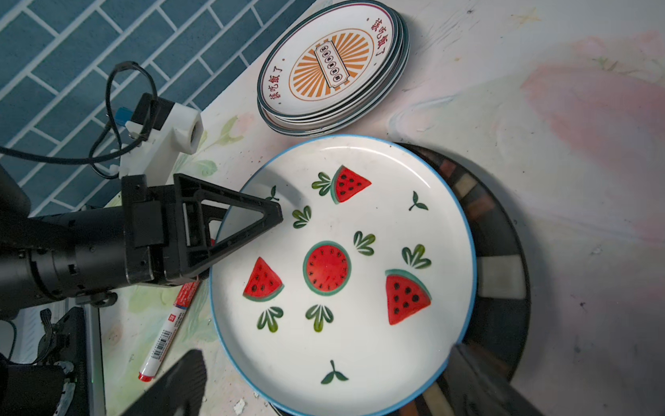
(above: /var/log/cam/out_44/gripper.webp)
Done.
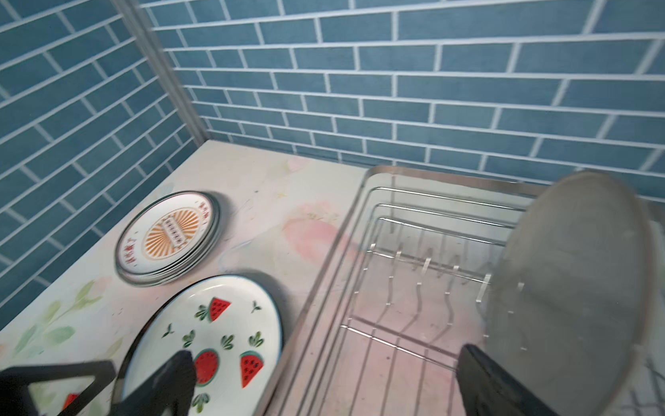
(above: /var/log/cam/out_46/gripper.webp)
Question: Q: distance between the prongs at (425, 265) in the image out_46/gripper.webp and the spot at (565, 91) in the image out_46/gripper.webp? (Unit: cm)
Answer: 28 cm

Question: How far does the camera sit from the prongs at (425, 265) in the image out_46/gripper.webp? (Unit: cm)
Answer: 40 cm, roughly.

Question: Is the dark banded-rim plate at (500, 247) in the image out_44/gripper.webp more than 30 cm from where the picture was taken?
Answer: Nope.

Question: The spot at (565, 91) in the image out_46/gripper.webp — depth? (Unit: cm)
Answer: It's roughly 36 cm from the lens.

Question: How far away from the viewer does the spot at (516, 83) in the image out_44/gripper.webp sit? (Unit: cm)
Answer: 26 cm from the camera.

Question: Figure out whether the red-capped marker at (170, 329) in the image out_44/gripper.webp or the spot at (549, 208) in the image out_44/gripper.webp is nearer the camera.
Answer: The spot at (549, 208) in the image out_44/gripper.webp is closest.

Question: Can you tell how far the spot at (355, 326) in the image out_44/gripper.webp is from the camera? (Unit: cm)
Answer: The camera is 20 cm from the spot at (355, 326) in the image out_44/gripper.webp.

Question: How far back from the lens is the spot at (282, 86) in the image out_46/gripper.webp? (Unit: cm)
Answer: It's 55 cm away.

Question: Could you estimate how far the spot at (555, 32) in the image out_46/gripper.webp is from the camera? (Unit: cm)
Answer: About 33 cm from the camera.

